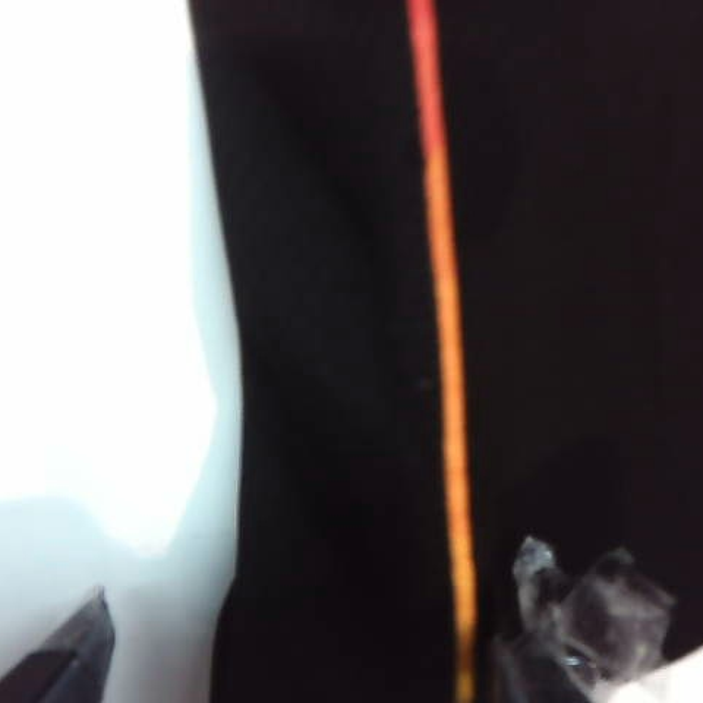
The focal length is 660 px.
**Does the black cloth near (634, 145) lie closer than 0.2m to the tips of the claw?**
Yes.

